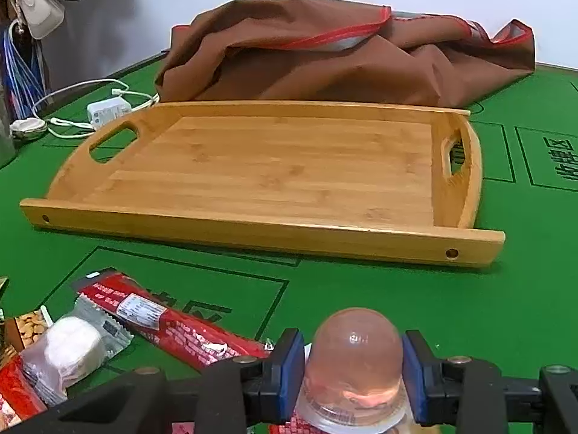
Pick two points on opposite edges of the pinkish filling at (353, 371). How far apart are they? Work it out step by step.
Real span ≈ 3.6 cm
Opposite edges: (352, 309), (354, 421)
Span in pixels = √((354 − 352)² + (421 − 309)²) = 112 px
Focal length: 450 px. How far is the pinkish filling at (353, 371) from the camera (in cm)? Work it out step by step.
Depth = focal length × real span ÷ span in pixels = 450 × 3.6 ÷ 112 = 14.5 cm
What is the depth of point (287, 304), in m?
0.259
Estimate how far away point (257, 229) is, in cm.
28.5
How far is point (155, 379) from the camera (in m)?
0.082
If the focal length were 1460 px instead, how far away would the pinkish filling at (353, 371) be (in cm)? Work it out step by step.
Depth = focal length × real span ÷ span in pixels = 1460 × 3.6 ÷ 112 = 46.9 cm
